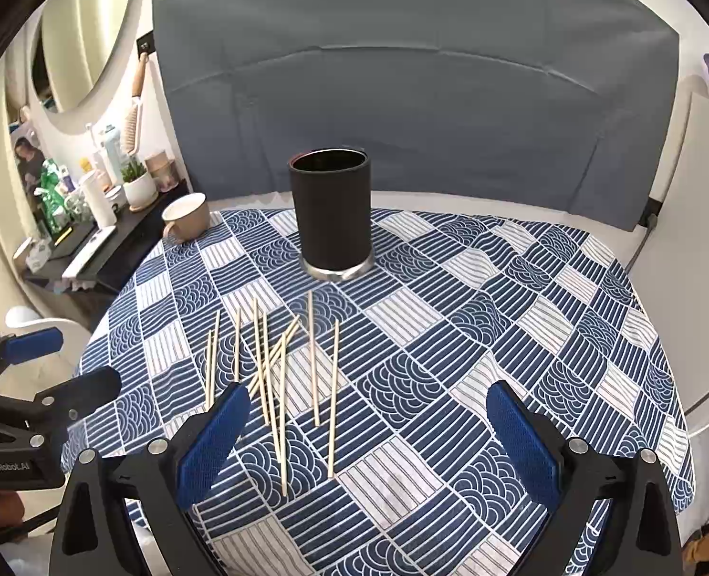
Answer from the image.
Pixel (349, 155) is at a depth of 388mm.
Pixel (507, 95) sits 407mm from the camera.
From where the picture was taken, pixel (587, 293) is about 384mm away.
